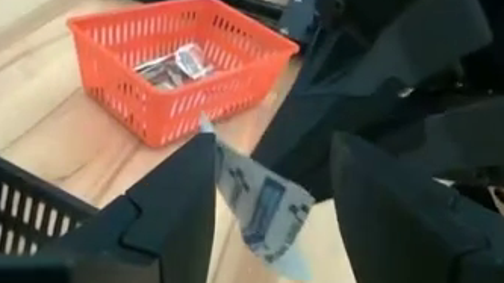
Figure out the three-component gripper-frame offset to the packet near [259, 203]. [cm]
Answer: 0.3cm to the left, 1.7cm down, 0.7cm forward
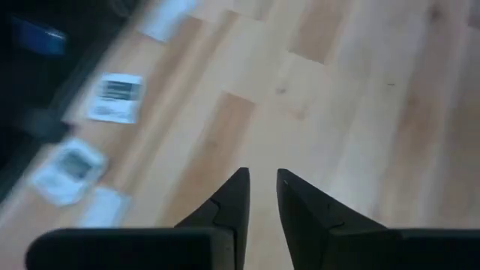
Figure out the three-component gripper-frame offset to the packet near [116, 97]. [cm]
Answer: 14.6cm to the left, 0.4cm up, 16.4cm forward
